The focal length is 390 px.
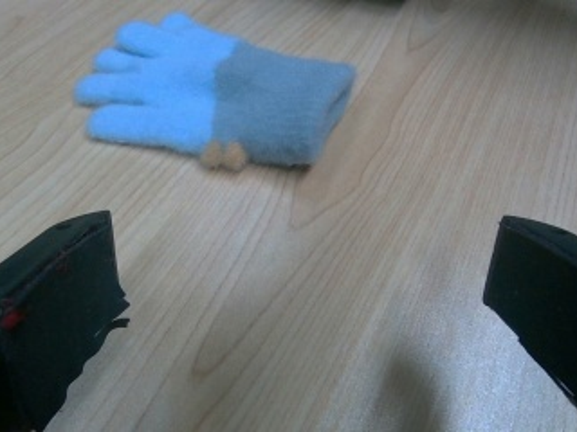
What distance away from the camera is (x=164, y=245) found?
0.138 metres

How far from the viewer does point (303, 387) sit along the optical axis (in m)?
0.111

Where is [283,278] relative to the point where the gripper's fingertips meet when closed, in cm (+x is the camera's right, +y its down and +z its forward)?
(-0.4, 1.3, 1.7)

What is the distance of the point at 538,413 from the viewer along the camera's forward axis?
0.356 feet

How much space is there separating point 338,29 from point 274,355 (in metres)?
0.182

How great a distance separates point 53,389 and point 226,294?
2.57 inches

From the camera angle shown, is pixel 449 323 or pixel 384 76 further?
pixel 384 76

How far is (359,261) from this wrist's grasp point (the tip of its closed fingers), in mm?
31

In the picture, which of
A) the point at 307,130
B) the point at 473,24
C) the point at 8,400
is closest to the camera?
the point at 8,400

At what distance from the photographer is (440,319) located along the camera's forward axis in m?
0.123

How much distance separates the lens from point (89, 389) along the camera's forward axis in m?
0.109

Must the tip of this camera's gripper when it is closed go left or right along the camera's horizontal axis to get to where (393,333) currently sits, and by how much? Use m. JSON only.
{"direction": "right", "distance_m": 0.029}

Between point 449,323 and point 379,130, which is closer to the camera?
point 449,323

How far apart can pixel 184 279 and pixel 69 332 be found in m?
0.061

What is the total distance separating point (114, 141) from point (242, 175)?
2.37 inches

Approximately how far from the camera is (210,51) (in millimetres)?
182

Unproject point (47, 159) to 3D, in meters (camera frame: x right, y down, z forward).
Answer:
(-0.104, -0.024, 0.162)

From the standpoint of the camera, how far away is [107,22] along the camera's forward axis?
22.8 centimetres

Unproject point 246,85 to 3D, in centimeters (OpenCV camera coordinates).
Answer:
(-1.8, -5.5, 16.5)

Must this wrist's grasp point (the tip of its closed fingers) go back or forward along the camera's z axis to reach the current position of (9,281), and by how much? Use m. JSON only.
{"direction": "back", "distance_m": 0.055}

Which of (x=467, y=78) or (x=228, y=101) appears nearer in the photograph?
(x=228, y=101)

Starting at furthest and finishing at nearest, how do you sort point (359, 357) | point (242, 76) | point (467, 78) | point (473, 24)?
point (473, 24), point (467, 78), point (242, 76), point (359, 357)

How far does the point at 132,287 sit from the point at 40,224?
4.9 cm

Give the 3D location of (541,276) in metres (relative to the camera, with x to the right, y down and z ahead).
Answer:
(0.046, 0.011, 0.074)

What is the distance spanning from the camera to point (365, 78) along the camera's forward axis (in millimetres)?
195

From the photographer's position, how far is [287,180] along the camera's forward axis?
0.155 meters

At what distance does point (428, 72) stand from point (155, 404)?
0.186 m
